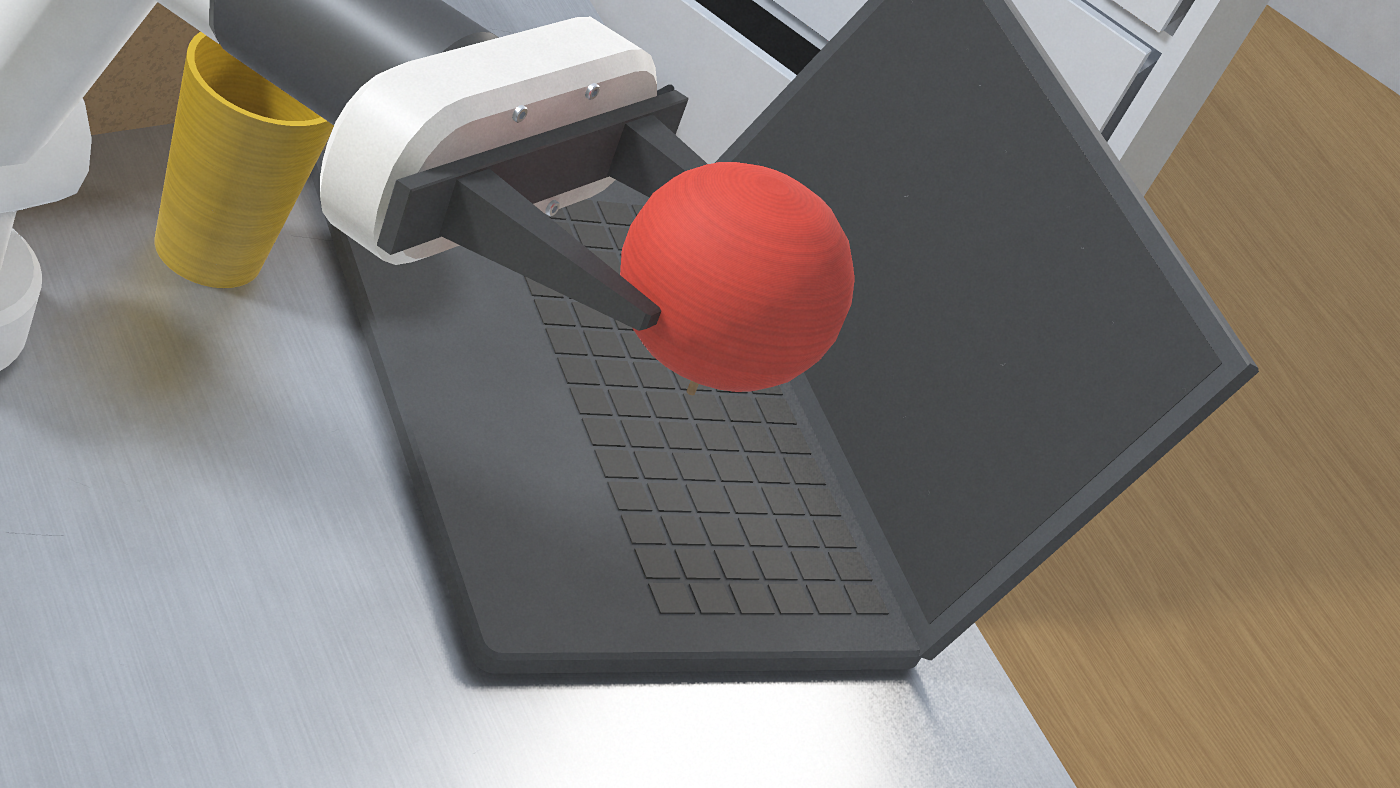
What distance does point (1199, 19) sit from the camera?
174.7cm

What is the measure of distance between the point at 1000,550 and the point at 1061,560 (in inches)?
56.86

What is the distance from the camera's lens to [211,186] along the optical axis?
97.9 centimetres

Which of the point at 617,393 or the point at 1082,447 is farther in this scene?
the point at 617,393

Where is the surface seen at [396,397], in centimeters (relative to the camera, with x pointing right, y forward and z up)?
(-12.8, 99.7, -0.1)

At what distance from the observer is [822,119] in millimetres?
1145

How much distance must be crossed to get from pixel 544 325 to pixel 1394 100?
2.753m

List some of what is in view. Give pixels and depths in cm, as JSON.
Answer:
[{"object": "laptop", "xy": [845, 468], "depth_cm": 106.8}]

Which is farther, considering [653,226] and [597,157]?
[597,157]

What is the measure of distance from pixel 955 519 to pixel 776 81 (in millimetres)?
928

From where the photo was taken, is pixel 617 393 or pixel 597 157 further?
pixel 617 393

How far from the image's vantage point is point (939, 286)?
105.9 cm

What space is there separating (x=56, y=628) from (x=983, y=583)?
37.7 centimetres

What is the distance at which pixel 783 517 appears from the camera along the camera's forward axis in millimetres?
1035

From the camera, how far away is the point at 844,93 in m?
1.139

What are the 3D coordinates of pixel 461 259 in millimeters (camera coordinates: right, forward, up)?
(-109, 1081, 61)

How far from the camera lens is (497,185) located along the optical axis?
64.0cm

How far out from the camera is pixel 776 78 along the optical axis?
74.31 inches
